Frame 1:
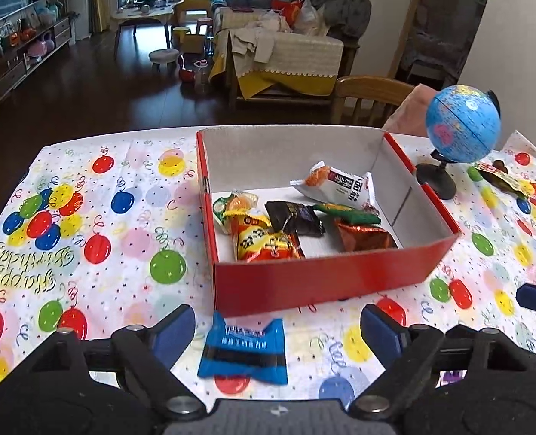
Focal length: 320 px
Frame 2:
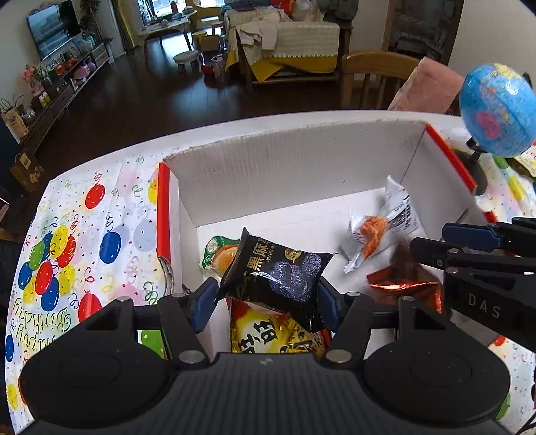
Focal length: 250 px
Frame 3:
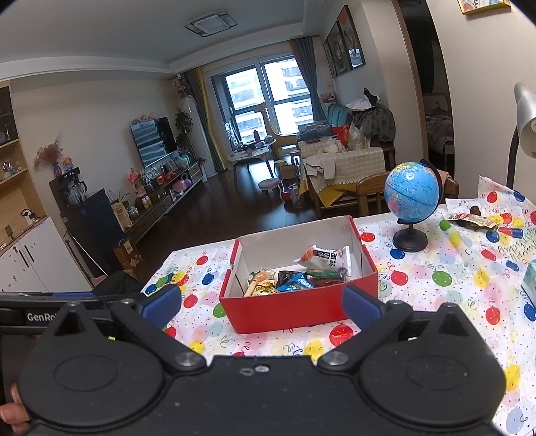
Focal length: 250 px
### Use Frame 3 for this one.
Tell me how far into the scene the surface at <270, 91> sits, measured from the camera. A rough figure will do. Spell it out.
Four hundred fifty-three centimetres

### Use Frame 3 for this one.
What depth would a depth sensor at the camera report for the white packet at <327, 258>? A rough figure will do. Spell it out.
Fifty-five centimetres

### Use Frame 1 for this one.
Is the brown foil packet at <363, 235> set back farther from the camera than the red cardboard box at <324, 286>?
Yes

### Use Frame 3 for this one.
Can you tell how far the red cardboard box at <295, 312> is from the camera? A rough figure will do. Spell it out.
Forty-two centimetres

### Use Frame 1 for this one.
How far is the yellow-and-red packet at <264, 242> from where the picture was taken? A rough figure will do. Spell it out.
Thirty-three centimetres

